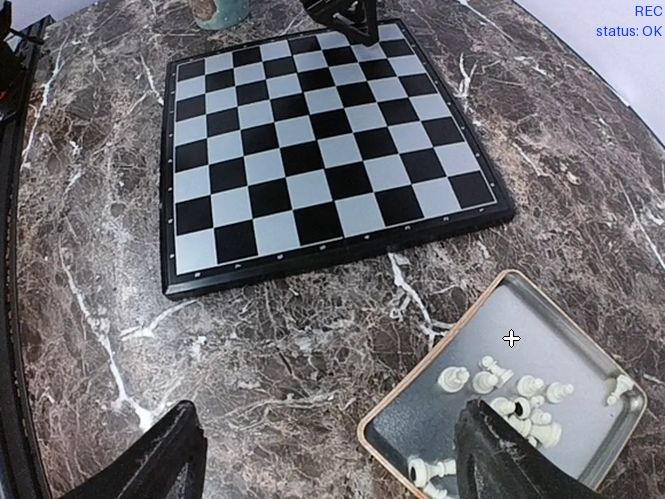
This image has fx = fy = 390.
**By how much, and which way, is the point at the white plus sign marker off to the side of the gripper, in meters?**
0.133 right

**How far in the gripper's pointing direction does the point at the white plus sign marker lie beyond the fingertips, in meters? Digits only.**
0.136

